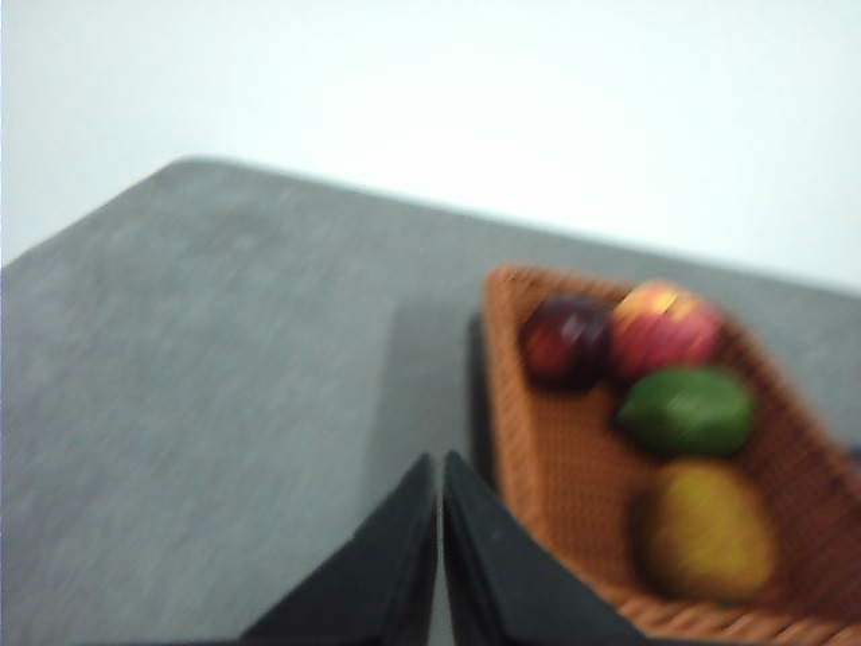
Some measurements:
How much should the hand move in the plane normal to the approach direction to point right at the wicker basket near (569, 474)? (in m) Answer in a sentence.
To line the gripper up with the wicker basket near (569, 474) in its own frame, it should move 0.073 m right and 0.133 m down.

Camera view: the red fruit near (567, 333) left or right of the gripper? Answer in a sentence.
Relative to my fingers, the red fruit near (567, 333) is on my right.

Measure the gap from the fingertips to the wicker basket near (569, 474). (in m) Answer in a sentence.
The gap from the gripper tips to the wicker basket near (569, 474) is around 0.246 m.

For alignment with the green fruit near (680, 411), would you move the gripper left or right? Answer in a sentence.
Relative to the end effector, the green fruit near (680, 411) falls on the right.

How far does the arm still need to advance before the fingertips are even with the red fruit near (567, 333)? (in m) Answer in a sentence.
The gripper's remaining advance to be level with the red fruit near (567, 333) is 0.261 m.

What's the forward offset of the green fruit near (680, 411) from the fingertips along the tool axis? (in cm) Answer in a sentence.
In the gripper's forward direction, the gap from the tips to the green fruit near (680, 411) measures 20.9 cm.

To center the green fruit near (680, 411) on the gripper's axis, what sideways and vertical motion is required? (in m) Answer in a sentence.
To line the gripper up with the green fruit near (680, 411) in its own frame, it should move 0.137 m right and 0.100 m down.

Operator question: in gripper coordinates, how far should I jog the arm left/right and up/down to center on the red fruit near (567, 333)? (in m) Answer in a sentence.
To line the gripper up with the red fruit near (567, 333) in its own frame, it should move 0.080 m right and 0.072 m down.

